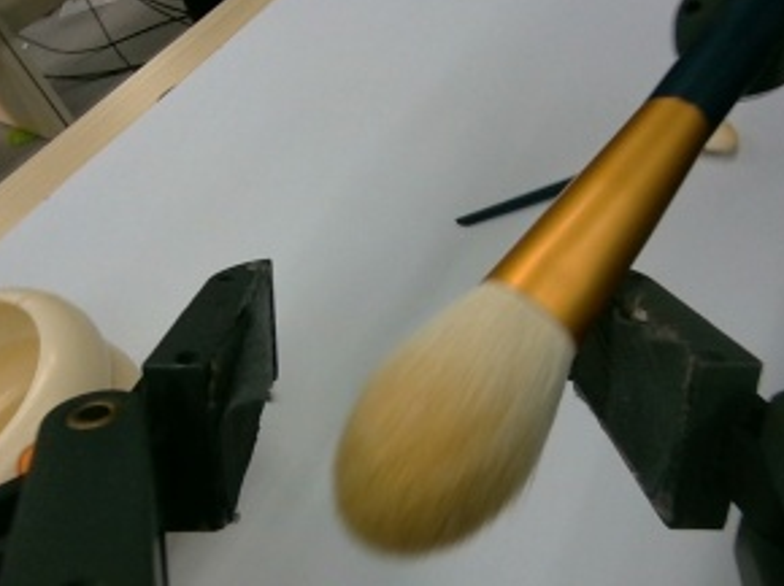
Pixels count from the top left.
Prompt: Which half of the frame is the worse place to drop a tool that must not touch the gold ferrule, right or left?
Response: right

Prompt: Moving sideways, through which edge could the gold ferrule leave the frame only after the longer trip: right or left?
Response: left

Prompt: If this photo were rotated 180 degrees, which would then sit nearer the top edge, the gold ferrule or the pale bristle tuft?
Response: the pale bristle tuft

